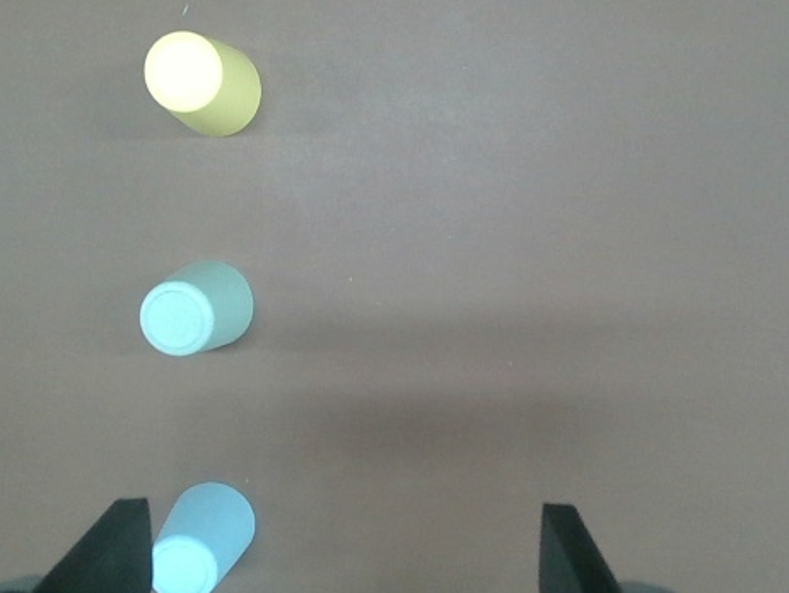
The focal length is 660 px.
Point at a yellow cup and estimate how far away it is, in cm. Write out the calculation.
Pixel: (200, 77)
Edges: (182, 122), (221, 44)
Size in the image = √((221 − 182)² + (122 − 44)²) = 87 px
Physical size ≈ 6.4 cm
Depth = focal length × physical size ÷ size in the image = 660 × 6.4 ÷ 87 = 48.6 cm
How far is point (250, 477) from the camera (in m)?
0.59
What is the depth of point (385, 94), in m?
0.55
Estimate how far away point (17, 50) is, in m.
0.55
